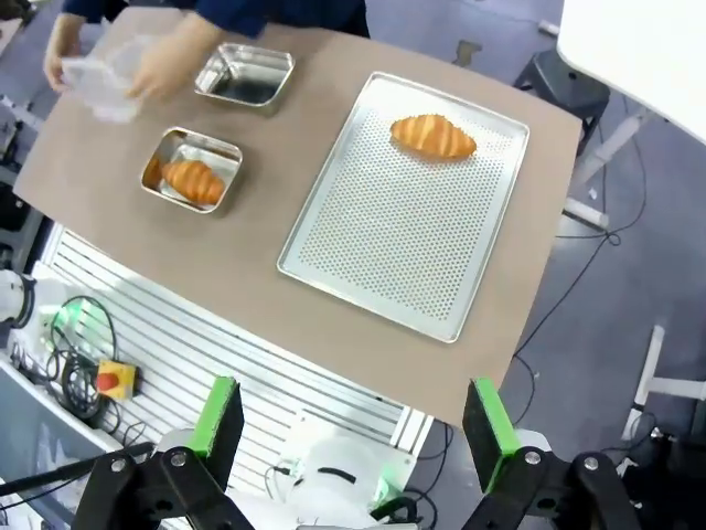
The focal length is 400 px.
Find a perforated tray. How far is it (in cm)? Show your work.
Pixel: (395, 229)
Edges: (324, 166), (494, 238)
Apparent span = sqrt((494 - 324)**2 + (238 - 166)**2) = 185 px
Real span ~ 30.6 cm
Distance = focal length * real span / apparent span = 400 * 30.6 / 185 = 66.2 cm
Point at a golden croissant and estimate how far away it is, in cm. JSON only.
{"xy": [430, 135], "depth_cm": 60.9}
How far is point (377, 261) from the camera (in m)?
0.628
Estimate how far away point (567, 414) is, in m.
1.356
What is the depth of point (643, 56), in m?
0.656
